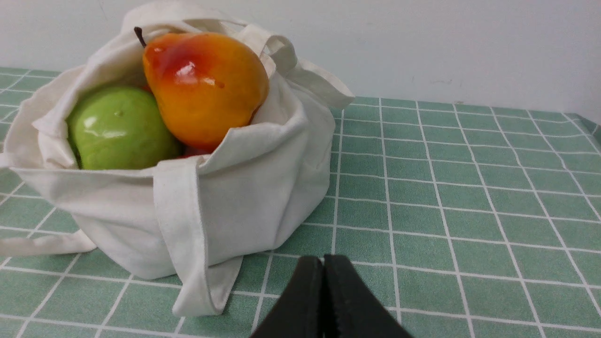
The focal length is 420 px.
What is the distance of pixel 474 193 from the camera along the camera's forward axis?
401 millimetres

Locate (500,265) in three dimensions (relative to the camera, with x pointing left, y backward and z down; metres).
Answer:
(-0.153, -0.328, 0.071)

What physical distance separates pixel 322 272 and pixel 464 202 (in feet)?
1.04

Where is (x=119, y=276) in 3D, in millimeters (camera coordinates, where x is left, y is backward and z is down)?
(125, -295, 72)

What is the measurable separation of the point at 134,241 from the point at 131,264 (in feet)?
0.08

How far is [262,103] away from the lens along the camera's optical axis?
290 mm

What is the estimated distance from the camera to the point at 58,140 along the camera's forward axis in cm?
27.5

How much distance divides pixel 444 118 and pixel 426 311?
294 mm

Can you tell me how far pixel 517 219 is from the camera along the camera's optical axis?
0.37m

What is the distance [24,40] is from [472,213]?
0.59m

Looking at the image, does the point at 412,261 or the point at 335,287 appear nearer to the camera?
the point at 335,287

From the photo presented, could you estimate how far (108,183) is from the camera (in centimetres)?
23.6

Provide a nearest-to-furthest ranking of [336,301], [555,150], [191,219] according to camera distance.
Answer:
[336,301]
[191,219]
[555,150]

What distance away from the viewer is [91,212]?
0.790ft

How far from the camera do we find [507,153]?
1.512 feet

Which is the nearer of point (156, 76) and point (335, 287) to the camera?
point (335, 287)

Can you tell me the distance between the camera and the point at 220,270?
11.55 inches

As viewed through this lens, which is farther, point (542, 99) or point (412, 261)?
point (542, 99)

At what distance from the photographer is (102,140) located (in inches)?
10.93

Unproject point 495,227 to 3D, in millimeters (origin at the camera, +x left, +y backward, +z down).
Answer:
(-165, -363, 46)

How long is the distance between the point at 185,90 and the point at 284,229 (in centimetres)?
11.5

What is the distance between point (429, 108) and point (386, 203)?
0.681 ft

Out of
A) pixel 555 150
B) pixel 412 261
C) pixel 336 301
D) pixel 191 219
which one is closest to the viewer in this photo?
pixel 336 301
